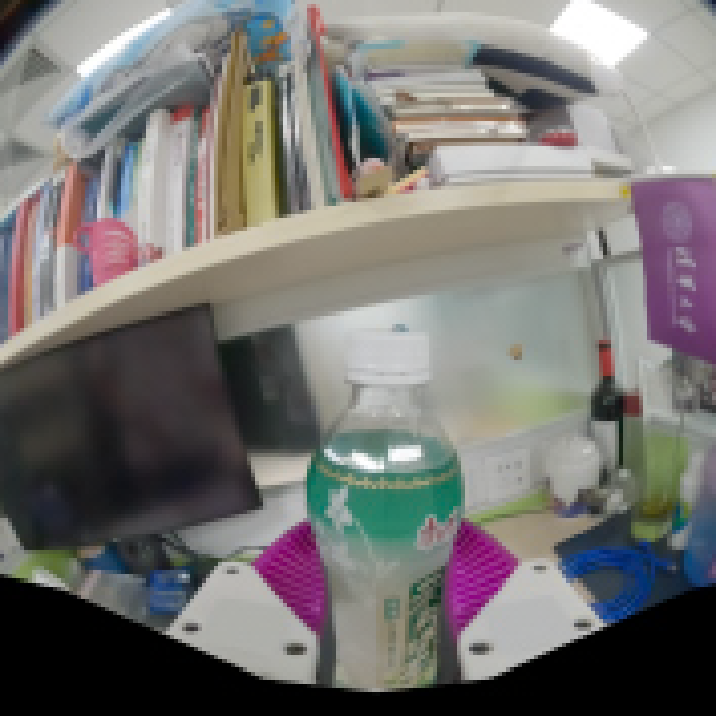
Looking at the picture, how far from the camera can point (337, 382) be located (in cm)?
55.5

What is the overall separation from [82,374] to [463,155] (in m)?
0.556

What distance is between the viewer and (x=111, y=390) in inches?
16.50

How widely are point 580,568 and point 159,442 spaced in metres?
0.625

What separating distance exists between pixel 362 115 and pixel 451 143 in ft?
0.327

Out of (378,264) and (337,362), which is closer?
(378,264)

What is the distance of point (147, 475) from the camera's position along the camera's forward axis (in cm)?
43.9

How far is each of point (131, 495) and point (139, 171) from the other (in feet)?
1.511

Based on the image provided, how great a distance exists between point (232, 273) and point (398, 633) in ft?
1.129

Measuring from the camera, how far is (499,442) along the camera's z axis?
56.0 centimetres

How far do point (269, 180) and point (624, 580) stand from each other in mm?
656

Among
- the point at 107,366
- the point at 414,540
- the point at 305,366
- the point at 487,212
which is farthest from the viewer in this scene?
the point at 305,366

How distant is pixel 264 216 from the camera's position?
0.345 metres

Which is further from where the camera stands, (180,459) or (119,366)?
(180,459)

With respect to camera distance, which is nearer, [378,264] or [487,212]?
[487,212]

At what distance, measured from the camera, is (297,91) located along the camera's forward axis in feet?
1.036

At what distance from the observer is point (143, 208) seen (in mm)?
310

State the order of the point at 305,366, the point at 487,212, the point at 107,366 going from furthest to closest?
the point at 305,366 > the point at 107,366 > the point at 487,212

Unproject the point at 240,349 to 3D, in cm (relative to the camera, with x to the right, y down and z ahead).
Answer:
(-18.7, -1.4, 54.3)

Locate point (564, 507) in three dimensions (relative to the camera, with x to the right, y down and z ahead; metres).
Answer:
(0.330, 0.240, 0.461)

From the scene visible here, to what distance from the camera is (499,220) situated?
35.0 cm

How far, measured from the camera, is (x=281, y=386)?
55.3 centimetres

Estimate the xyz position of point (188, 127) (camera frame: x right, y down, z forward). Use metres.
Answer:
(-0.216, -0.288, 0.330)
